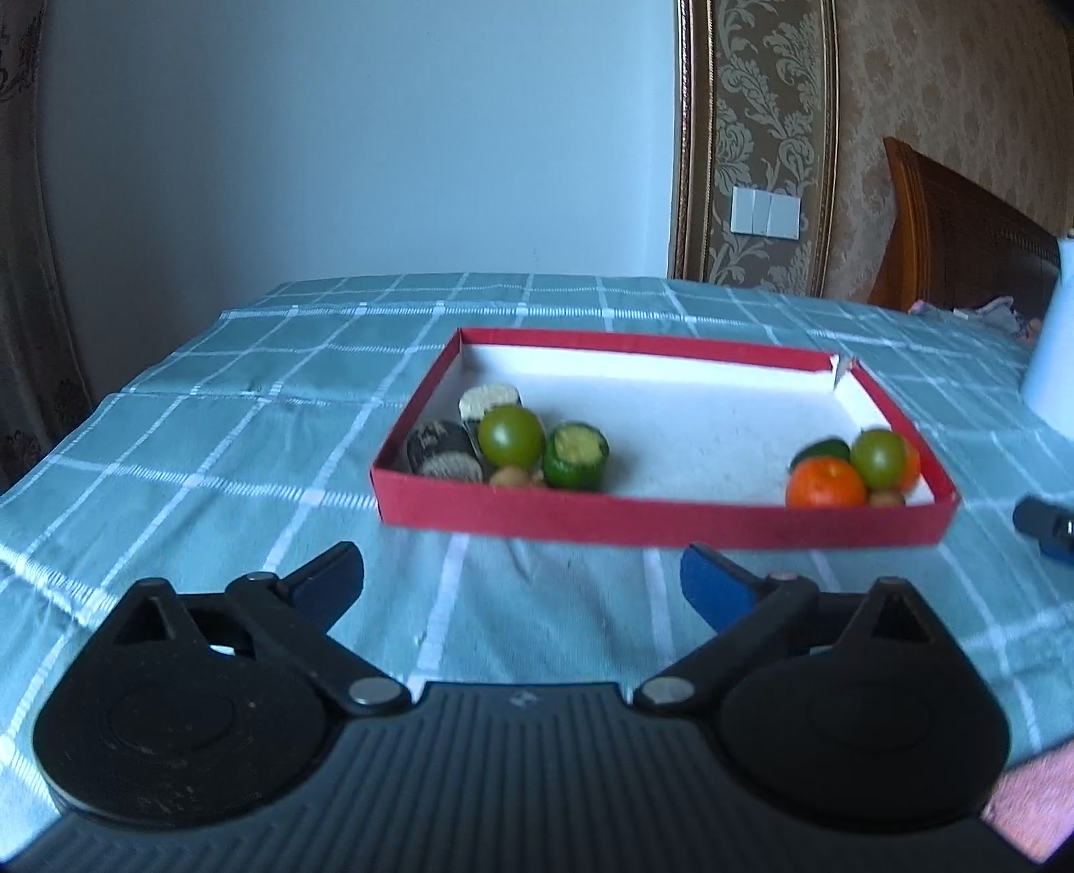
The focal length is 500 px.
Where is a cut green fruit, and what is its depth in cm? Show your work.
Position in the image: (576, 456)
Endpoints: (544, 452), (606, 461)
Apparent size = √((606 - 544)² + (461 - 452)²) = 63 px
Real size ≈ 3.0 cm
Distance from the camera = focal length · real size / apparent size = 500 · 3.0 / 63 = 23.8 cm
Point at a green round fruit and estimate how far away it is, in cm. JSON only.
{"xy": [511, 436], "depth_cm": 23.8}
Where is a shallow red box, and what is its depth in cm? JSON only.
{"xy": [666, 522], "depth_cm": 20.7}
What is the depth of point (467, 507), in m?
0.22
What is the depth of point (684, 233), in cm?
80.5
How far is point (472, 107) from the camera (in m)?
0.72
